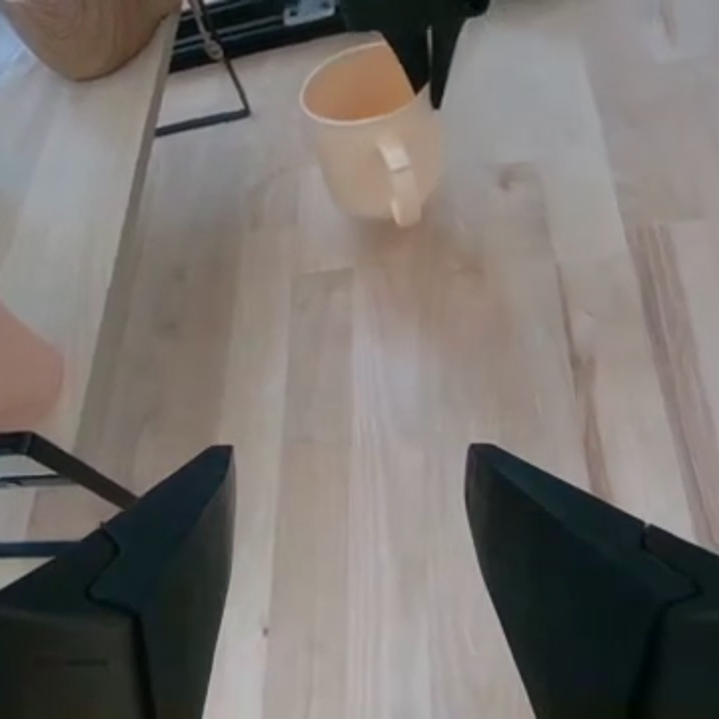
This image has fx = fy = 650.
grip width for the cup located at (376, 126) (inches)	3.4
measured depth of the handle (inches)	17.2
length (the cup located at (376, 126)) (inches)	5.1
